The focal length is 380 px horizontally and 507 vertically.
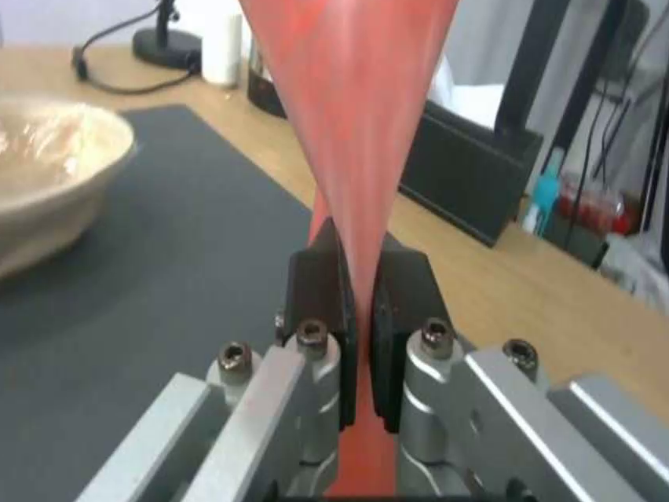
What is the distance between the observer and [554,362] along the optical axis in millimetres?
364

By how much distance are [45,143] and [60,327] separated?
0.149 meters

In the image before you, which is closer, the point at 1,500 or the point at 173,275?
the point at 1,500

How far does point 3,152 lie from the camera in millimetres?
315

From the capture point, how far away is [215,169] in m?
0.471

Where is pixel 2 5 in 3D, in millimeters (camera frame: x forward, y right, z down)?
(889, -813, -450)

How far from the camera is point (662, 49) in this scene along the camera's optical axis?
1.905m

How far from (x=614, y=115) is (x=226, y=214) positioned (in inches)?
58.18

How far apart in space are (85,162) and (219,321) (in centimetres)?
17.1

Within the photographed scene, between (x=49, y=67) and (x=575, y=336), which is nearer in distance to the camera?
(x=575, y=336)

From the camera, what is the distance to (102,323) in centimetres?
27.3

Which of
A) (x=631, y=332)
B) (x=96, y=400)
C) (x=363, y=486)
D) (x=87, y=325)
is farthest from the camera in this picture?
(x=631, y=332)

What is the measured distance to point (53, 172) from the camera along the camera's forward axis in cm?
33.2

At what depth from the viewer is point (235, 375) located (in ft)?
0.280

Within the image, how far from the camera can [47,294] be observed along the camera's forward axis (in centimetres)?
27.9

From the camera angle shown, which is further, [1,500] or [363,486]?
[1,500]

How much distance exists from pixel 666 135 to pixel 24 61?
264.5 cm

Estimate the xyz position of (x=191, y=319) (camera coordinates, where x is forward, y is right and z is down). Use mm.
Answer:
(297, -113, 40)

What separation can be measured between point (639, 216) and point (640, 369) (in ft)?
7.250

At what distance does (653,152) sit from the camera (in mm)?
2066

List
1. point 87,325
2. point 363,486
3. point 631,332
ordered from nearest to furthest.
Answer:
1. point 363,486
2. point 87,325
3. point 631,332

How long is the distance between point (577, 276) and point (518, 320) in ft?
0.520

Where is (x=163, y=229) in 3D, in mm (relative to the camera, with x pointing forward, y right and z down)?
(364, -167, -16)
